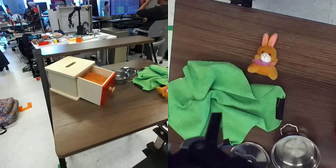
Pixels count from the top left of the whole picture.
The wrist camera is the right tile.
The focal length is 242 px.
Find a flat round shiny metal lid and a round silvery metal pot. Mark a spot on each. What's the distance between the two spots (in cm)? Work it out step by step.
Flat round shiny metal lid: at (255, 153), depth ≈ 55.8 cm
Round silvery metal pot: at (296, 154), depth ≈ 53.8 cm
Difference in the image plane ≈ 9.2 cm
Depth difference = 55.8 − 53.8 = 2.0 cm
Distance = √(difference in the image plane² + depth difference²) = √(9.2² + 2.0²) = 9.4 cm
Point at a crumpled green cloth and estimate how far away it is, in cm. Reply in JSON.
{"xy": [235, 100], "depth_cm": 51.0}
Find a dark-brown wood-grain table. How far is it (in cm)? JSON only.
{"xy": [327, 70], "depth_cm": 46.8}
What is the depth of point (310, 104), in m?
0.50
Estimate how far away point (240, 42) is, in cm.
48.2
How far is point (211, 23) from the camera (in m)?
0.48
